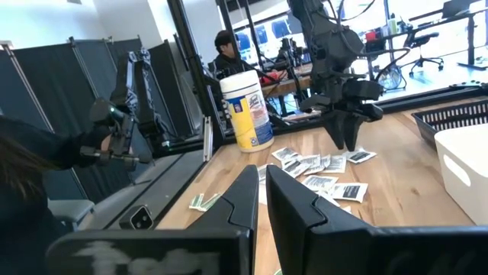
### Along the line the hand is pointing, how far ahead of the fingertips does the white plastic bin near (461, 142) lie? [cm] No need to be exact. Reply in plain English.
The axial distance from the jaws to the white plastic bin near (461, 142) is 22 centimeters.

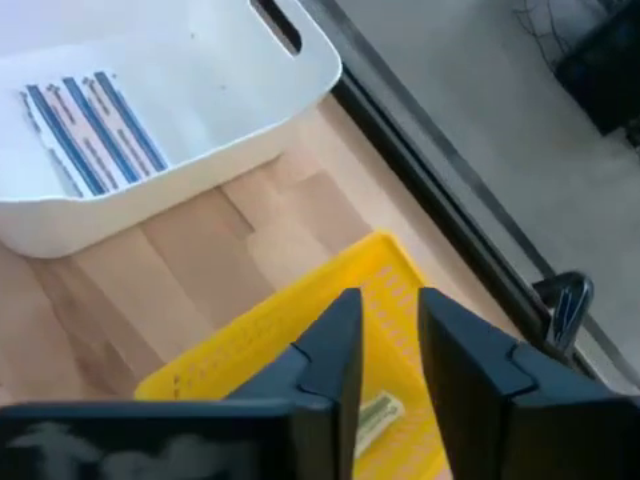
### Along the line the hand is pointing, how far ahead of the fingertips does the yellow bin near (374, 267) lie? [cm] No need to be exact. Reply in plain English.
The axial distance from the jaws to the yellow bin near (374, 267) is 14 centimeters.

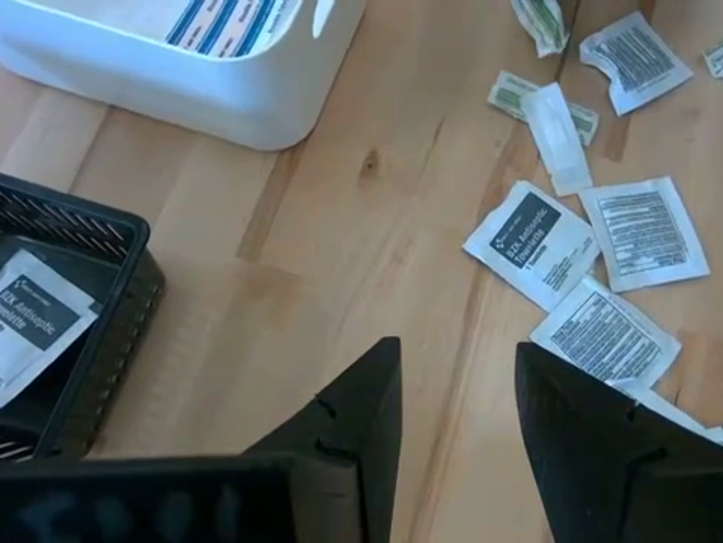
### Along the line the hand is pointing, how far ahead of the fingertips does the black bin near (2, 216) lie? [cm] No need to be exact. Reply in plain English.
The axial distance from the jaws to the black bin near (2, 216) is 12 centimeters.

